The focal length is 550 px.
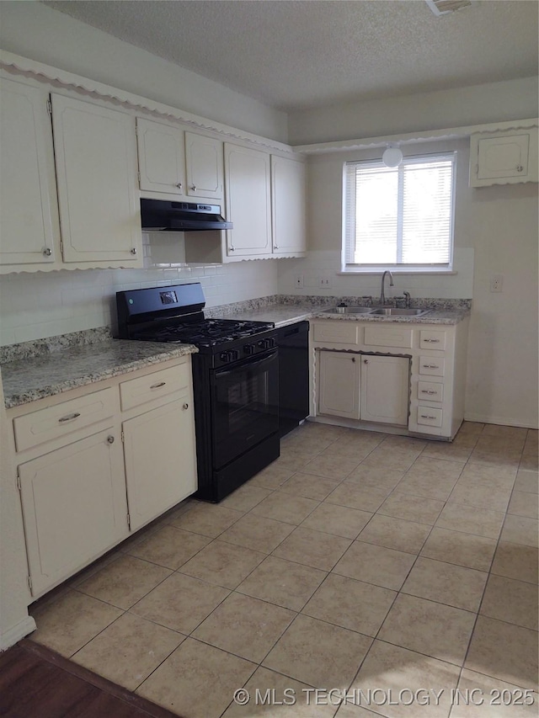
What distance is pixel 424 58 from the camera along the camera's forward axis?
3.47 meters

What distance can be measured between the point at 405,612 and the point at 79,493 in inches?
57.0

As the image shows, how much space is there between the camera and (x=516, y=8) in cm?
276

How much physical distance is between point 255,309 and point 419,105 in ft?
6.76

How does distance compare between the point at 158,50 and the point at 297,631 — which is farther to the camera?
the point at 158,50

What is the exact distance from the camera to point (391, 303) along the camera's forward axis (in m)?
4.65

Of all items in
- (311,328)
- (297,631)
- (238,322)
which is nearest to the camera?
(297,631)

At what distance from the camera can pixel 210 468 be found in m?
3.14

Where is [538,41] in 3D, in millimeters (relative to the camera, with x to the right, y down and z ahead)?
(1580, -1864, 3217)

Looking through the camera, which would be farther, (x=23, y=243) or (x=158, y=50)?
(x=158, y=50)

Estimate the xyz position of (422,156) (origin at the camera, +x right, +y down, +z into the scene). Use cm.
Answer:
(122, -163, 439)

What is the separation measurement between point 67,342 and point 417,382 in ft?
8.09

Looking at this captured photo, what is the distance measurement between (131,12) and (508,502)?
333 cm

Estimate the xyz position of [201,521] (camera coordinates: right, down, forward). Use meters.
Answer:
(-0.37, 0.89, 3.01)

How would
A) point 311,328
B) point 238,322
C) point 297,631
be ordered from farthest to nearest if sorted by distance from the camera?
point 311,328, point 238,322, point 297,631

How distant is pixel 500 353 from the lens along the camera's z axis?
4.33 meters

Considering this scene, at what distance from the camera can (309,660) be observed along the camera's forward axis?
2.00m

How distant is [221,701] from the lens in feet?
6.00

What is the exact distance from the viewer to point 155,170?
307 cm

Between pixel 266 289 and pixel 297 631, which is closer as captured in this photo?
pixel 297 631

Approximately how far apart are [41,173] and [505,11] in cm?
244

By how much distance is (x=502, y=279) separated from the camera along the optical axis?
423 centimetres

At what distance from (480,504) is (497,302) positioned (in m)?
1.81
